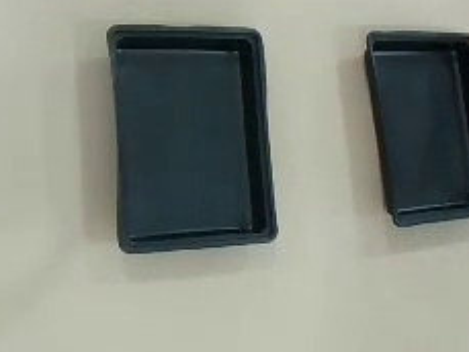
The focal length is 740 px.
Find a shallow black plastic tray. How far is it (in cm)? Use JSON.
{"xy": [191, 84], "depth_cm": 64.2}
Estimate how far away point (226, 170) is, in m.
0.653
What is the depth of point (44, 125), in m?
0.592
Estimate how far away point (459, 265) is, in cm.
75.2
